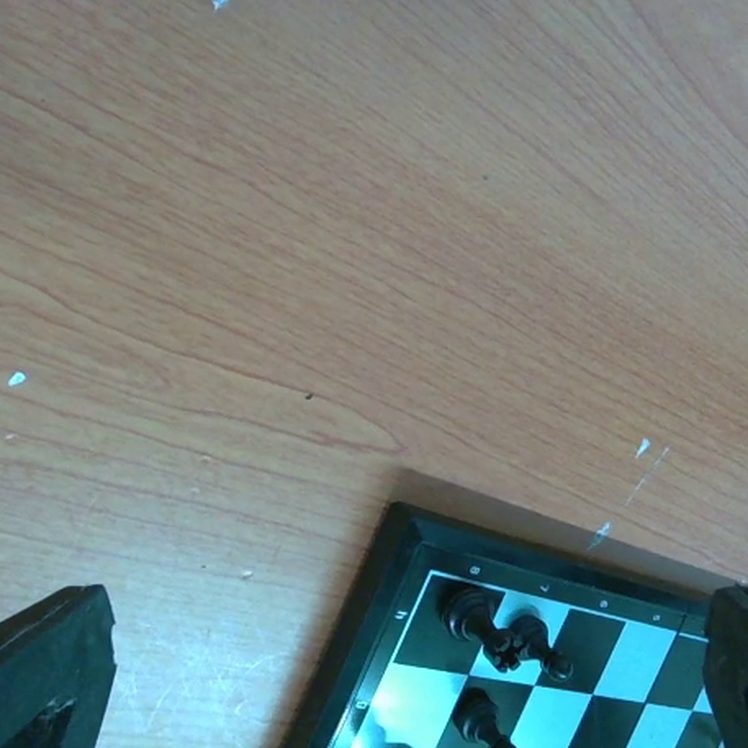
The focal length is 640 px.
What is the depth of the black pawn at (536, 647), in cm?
20.8
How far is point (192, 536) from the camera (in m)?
0.18
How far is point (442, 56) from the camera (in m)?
0.18
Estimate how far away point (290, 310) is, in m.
0.18
